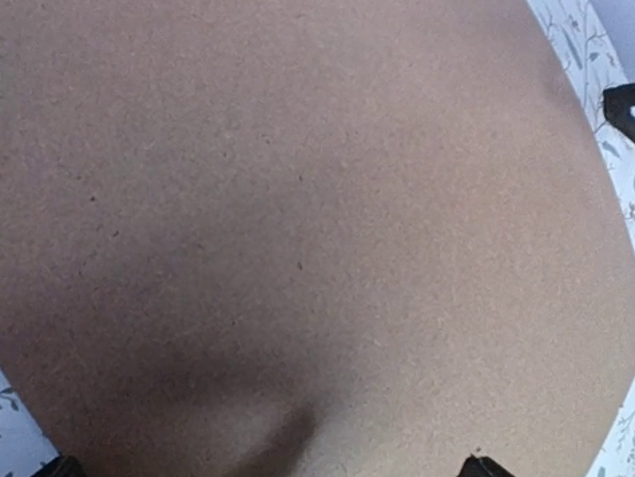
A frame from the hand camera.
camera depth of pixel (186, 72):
117 mm
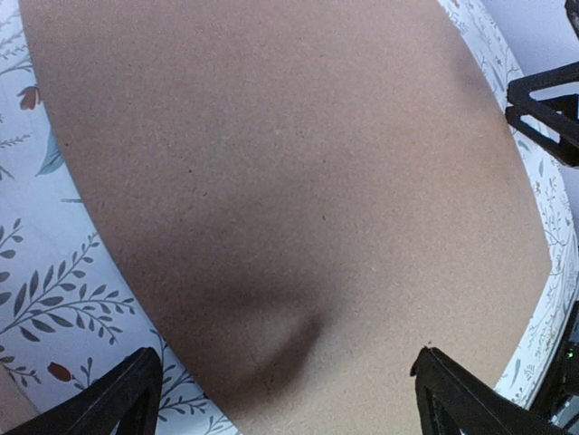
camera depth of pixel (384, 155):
150 mm
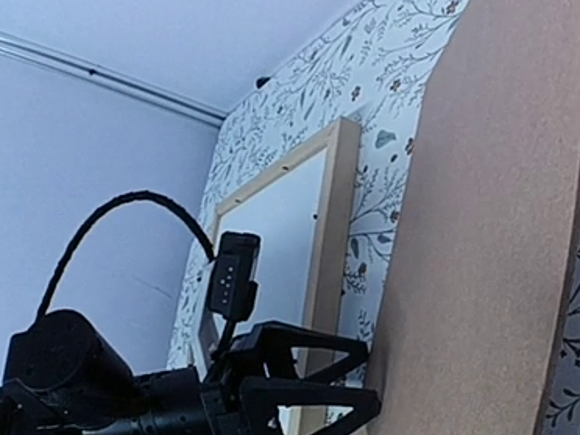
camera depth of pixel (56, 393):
276 mm
